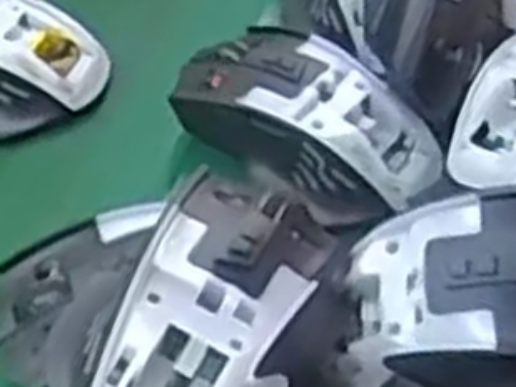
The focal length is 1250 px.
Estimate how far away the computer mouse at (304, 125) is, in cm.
51.0
